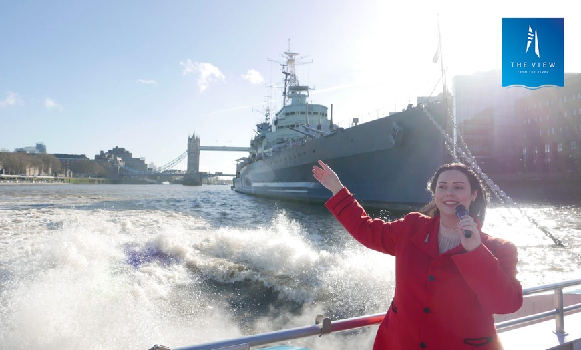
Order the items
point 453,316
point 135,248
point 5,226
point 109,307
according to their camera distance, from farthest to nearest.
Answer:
1. point 5,226
2. point 135,248
3. point 109,307
4. point 453,316

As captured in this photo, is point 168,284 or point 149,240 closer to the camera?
point 168,284

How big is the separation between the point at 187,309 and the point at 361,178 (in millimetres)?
15308

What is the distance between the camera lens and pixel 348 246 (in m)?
9.77

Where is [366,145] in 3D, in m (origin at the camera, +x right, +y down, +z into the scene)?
(4.04, -1.53, 18.33)

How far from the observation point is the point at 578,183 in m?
35.8

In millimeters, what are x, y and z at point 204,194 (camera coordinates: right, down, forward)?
(-12504, 2752, 50156)

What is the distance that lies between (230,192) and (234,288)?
58.4 meters

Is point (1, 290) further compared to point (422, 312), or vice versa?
point (1, 290)

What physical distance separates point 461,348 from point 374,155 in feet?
57.3

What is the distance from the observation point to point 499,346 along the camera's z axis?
1.27 metres

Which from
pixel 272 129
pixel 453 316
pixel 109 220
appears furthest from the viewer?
pixel 272 129

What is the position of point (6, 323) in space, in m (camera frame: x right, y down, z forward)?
(-3.34, 1.75, 4.08)

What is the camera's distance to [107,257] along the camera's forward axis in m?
7.50

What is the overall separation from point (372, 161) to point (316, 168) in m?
17.0

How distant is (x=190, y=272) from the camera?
6.94m

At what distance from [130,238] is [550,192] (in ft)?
140

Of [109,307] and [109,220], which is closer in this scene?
[109,307]

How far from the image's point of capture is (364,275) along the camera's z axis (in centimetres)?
661

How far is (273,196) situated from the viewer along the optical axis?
31797 millimetres

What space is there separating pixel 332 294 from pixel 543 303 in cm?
305

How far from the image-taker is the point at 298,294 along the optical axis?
591 centimetres

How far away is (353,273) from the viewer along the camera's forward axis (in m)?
6.74
